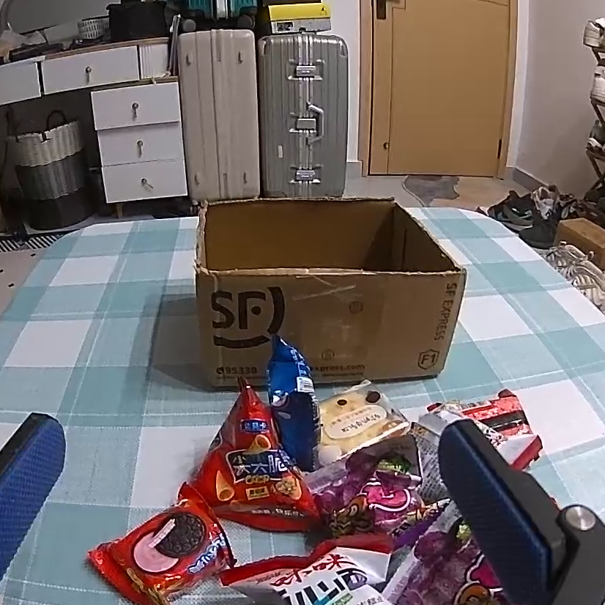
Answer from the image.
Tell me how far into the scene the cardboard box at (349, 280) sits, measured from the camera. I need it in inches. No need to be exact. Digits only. 12
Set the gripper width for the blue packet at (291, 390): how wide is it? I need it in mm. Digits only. 27
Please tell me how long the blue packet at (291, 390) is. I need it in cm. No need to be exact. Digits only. 9
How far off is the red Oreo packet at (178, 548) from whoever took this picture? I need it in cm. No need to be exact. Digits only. 21
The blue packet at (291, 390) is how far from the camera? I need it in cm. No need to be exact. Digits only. 27
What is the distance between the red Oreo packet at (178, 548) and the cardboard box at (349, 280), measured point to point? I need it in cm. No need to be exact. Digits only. 20
